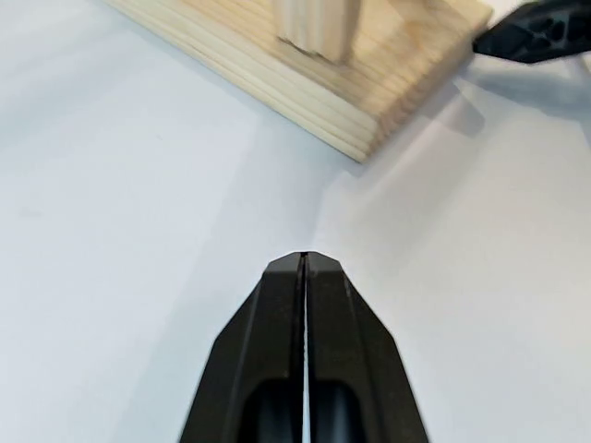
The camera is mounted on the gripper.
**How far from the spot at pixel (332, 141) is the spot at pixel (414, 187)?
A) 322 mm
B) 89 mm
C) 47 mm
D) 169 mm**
C

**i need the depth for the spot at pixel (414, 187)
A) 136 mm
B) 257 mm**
A

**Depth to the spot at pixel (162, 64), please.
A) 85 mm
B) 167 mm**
B

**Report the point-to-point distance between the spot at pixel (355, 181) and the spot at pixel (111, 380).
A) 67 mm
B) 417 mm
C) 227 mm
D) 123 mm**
D

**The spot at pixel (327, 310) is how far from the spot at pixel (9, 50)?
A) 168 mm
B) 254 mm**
B

